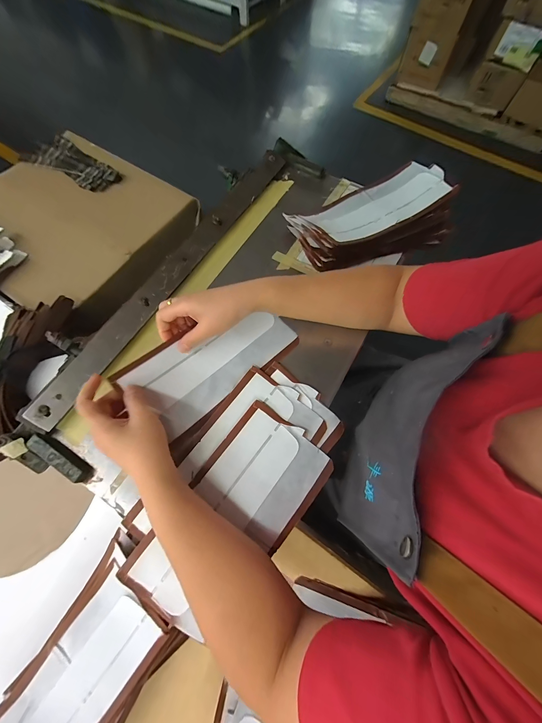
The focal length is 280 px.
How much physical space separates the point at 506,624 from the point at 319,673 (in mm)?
130

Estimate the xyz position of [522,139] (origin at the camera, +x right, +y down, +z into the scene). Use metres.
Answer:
(1.442, -1.272, 1.583)

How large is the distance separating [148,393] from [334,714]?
0.31 m

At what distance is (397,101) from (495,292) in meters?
2.62

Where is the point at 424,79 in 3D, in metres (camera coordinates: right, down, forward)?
(0.981, -1.802, 1.766)

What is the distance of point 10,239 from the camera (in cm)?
63.2

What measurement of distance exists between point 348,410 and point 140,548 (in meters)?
0.35

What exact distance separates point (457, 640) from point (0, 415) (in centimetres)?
60.4

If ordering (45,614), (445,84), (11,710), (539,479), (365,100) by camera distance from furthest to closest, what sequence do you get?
(365,100)
(445,84)
(45,614)
(11,710)
(539,479)

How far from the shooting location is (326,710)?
0.18 m

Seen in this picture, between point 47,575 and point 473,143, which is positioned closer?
point 47,575

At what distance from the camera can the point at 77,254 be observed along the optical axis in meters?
0.65

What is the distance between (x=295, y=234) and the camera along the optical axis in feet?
1.44

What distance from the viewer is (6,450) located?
1.033ft

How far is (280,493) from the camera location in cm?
31.7

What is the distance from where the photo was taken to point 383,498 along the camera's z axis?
0.24 metres

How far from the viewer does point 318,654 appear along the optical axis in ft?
0.66

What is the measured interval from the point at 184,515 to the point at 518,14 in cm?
193.4

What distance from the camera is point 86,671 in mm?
312

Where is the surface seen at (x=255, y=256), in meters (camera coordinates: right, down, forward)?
(-0.025, -0.169, 0.444)

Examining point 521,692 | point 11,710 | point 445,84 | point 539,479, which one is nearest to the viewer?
point 521,692

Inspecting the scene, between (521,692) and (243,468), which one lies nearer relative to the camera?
(521,692)
